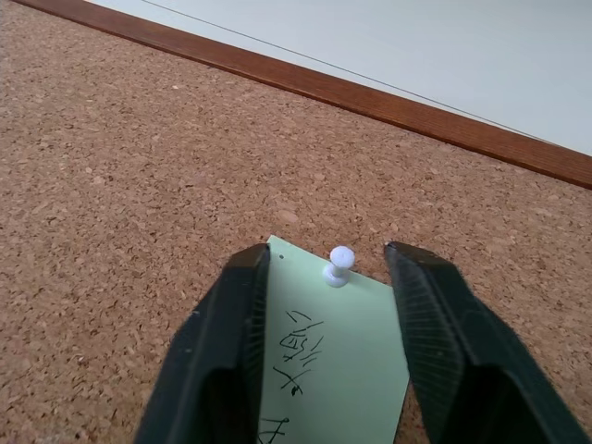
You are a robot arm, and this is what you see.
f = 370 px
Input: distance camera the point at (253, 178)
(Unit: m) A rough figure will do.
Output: 0.13 metres.
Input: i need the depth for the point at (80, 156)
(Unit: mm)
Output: 130 millimetres.
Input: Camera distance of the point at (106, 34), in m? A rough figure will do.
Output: 0.18 metres.
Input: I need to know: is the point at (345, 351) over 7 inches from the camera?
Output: No.
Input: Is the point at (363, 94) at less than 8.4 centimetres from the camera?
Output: No.
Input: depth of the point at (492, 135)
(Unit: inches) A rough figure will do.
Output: 6 inches.
